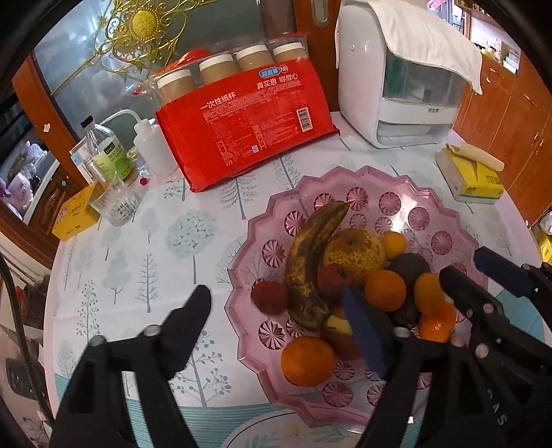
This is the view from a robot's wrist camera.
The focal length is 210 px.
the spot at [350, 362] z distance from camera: 17.3cm
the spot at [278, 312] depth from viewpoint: 18.1cm
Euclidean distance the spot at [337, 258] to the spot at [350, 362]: 10.7cm
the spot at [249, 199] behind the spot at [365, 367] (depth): 15.6cm
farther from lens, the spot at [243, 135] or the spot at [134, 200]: the spot at [134, 200]
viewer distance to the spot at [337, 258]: 19.4cm
